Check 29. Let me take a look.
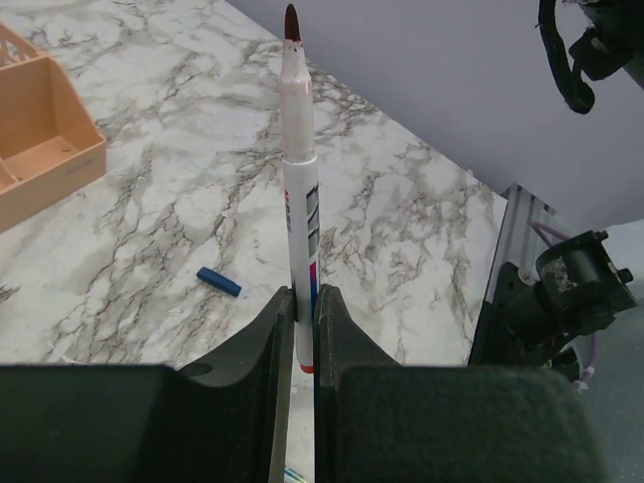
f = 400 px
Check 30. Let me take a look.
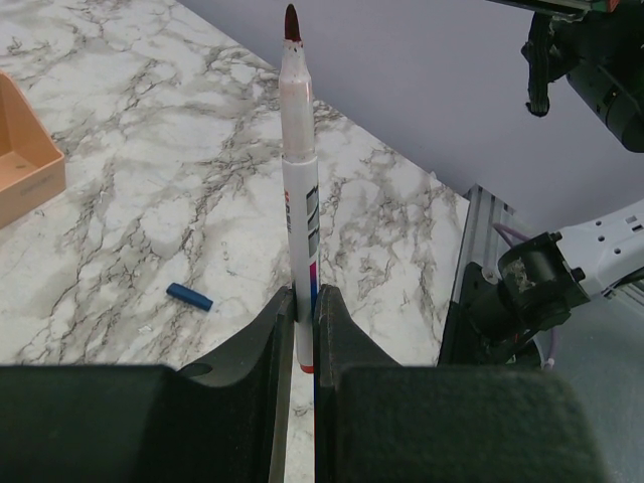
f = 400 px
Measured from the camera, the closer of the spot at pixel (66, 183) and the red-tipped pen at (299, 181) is the red-tipped pen at (299, 181).
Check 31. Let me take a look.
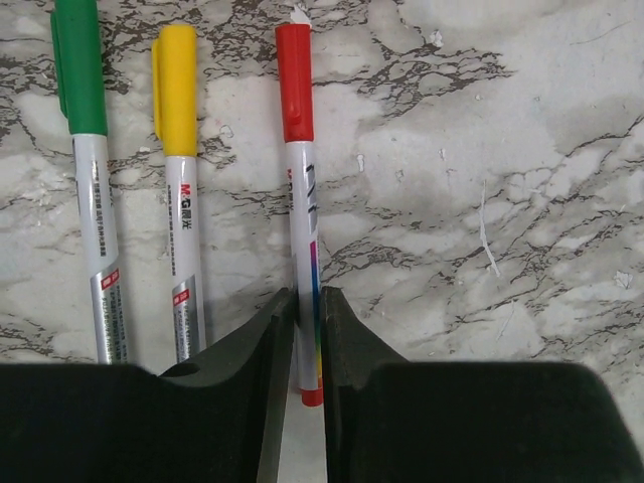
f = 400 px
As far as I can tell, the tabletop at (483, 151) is 16.8 cm from the camera.
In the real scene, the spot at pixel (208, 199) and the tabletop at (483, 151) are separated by 11.5 cm, point to point.
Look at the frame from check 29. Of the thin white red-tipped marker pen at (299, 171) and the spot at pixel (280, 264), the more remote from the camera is the spot at pixel (280, 264).
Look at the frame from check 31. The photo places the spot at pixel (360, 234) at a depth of 15.8 cm.
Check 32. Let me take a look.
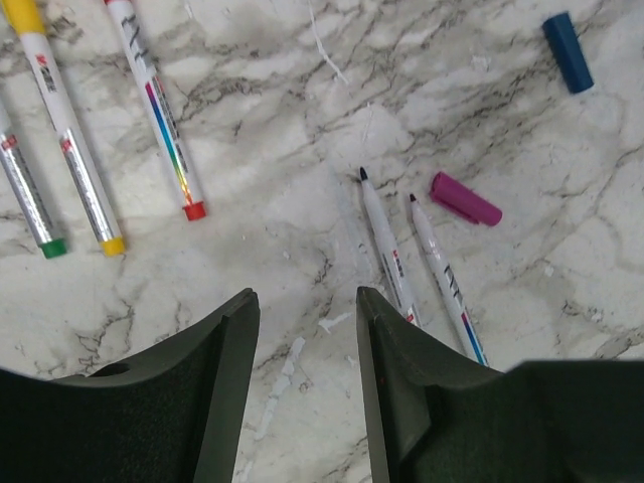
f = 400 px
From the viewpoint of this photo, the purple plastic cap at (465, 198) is 20.4 cm away.
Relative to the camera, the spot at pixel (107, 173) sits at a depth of 18.6 cm.
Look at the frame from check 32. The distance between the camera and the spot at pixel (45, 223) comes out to 17.8 cm.
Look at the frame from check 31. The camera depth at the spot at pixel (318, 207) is 15.3 cm.
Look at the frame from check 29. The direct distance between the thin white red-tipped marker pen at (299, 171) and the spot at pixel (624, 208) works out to 73.2 cm.
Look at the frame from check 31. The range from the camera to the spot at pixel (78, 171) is 12.3 cm.
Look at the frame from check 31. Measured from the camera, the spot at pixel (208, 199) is 14.3 cm away.
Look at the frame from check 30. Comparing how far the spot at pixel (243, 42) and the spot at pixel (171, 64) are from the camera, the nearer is the spot at pixel (171, 64).
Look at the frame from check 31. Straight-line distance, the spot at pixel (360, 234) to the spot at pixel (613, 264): 13.1 cm.
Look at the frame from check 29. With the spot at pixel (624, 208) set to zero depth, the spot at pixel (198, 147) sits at -18.6 cm.
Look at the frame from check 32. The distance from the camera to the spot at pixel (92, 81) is 17.9 cm.
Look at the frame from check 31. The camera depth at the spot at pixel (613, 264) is 19.1 cm.
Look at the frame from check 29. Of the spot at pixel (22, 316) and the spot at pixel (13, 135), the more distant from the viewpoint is the spot at pixel (13, 135).
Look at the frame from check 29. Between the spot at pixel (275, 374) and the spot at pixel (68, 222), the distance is 33.9 cm.
